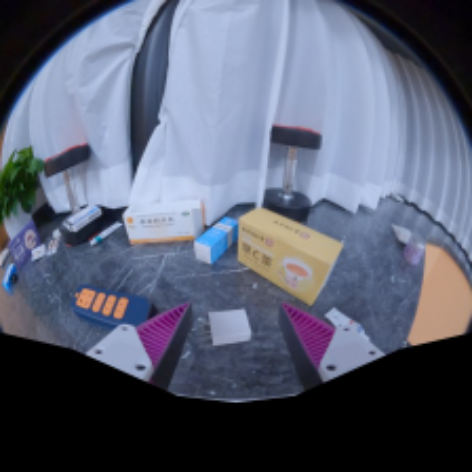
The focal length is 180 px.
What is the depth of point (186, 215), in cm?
39.4
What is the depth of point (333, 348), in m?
0.075
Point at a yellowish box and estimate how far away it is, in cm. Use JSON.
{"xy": [291, 253], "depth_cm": 26.6}
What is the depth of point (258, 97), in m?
0.350
